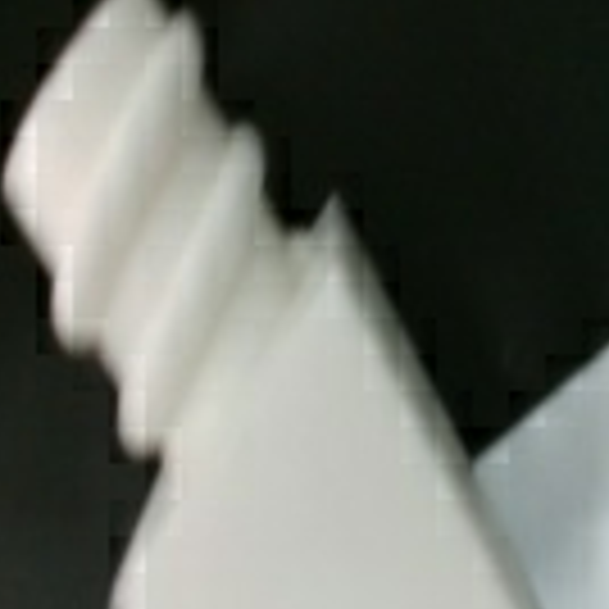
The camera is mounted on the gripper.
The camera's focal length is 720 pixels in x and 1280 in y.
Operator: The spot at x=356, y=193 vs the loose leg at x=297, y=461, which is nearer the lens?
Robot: loose leg at x=297, y=461
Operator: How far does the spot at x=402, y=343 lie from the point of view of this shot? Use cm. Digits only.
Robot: 9.6
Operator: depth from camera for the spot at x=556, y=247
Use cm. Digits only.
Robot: 10.0
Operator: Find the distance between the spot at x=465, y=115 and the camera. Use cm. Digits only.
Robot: 9.8
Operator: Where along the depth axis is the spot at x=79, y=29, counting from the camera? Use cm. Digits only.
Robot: 9.9
